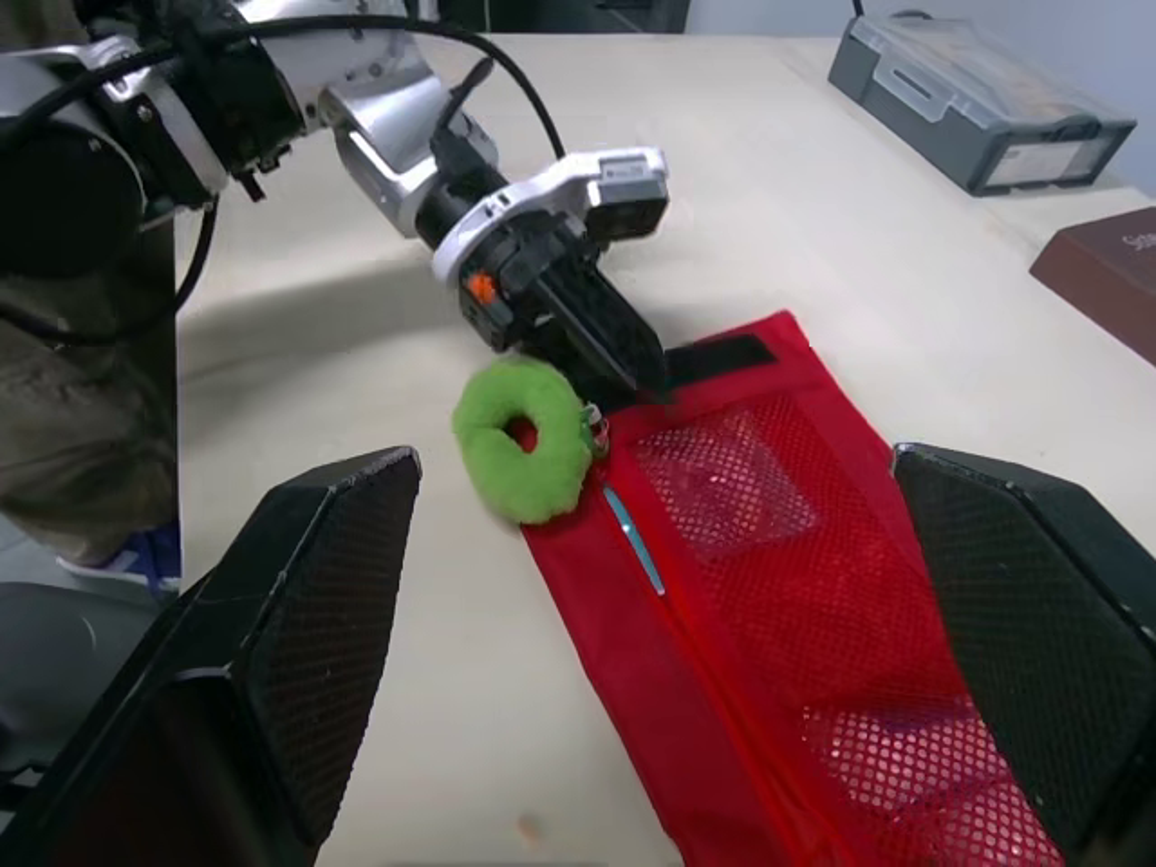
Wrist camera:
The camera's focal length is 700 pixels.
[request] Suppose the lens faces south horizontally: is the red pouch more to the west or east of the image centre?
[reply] west
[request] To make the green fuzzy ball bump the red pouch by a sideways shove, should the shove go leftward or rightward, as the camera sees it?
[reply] rightward
